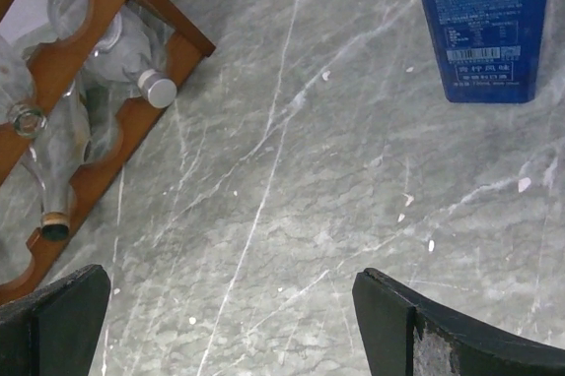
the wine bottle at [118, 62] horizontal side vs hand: left
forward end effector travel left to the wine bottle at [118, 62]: 13.8in
